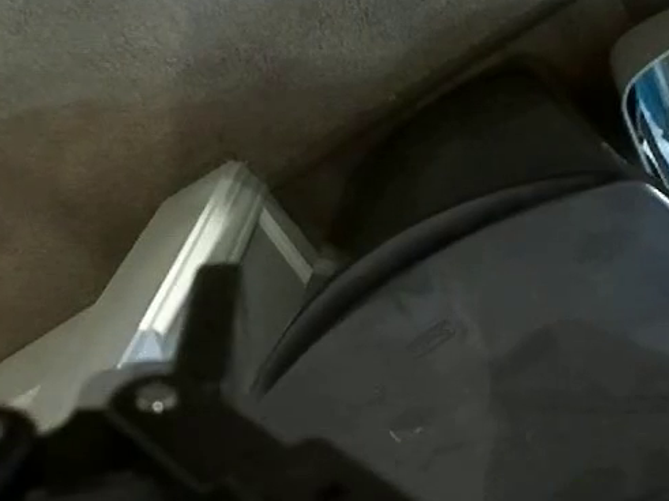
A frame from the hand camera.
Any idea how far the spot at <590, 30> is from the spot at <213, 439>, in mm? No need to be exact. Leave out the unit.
945
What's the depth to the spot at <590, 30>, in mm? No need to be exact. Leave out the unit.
983
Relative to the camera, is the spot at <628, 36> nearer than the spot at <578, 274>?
No.
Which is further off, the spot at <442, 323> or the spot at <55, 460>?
spot at <442, 323>
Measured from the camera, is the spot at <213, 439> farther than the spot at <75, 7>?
No.
